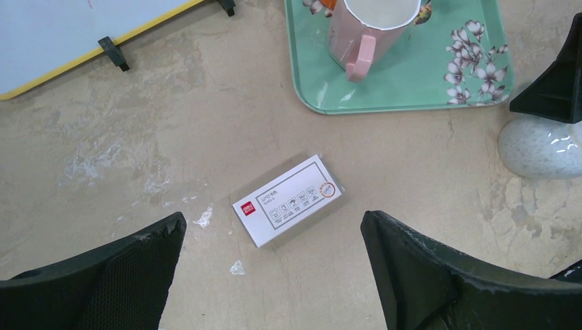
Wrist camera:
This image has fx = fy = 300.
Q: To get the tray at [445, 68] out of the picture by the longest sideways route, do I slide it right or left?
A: Left
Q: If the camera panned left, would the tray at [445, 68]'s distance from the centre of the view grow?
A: Yes
